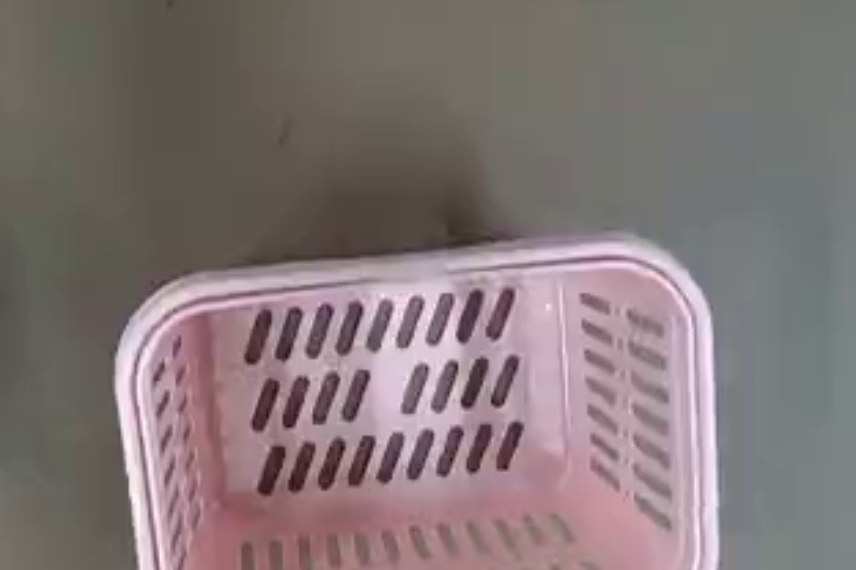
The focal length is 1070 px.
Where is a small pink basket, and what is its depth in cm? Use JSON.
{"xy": [410, 464], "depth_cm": 65.2}
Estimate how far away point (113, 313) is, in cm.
63.4
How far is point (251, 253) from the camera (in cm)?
62.9
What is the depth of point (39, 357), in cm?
63.7
